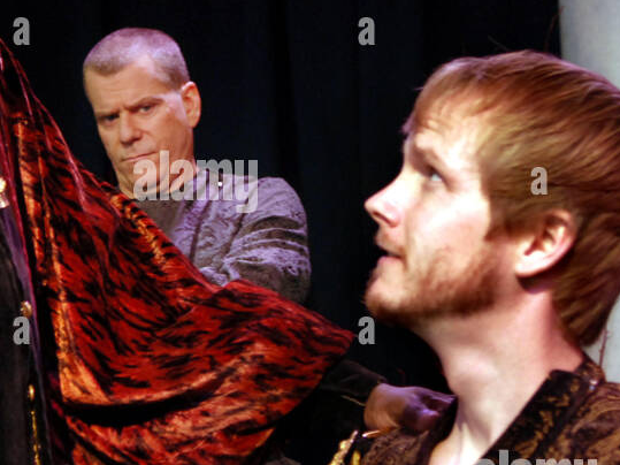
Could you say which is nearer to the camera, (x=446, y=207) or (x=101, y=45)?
(x=446, y=207)

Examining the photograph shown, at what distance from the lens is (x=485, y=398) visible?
1.48 meters

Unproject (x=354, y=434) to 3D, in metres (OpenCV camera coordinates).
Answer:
(0.05, 0.23, 1.63)

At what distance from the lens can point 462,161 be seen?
148 centimetres

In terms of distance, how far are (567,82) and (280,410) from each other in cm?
50

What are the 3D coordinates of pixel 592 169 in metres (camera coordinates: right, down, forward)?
(0.28, -0.06, 1.45)

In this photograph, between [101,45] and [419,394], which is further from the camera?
[101,45]

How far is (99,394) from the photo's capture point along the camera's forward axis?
5.23 feet

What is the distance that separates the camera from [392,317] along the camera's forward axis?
1493mm

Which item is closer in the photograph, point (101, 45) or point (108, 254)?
point (108, 254)

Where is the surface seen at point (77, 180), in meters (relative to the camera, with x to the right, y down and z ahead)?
(-0.28, -0.06, 1.71)

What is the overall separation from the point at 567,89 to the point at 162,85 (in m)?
1.44

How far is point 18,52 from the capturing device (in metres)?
3.12

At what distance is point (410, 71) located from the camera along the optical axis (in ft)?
9.91

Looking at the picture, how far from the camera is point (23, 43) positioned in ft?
10.1

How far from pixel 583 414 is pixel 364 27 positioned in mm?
1734

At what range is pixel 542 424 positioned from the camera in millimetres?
1419

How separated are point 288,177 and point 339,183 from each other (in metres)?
0.18

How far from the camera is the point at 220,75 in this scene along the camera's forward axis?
3.11 metres

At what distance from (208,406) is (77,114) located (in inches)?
62.1

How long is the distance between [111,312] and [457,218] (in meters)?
0.44
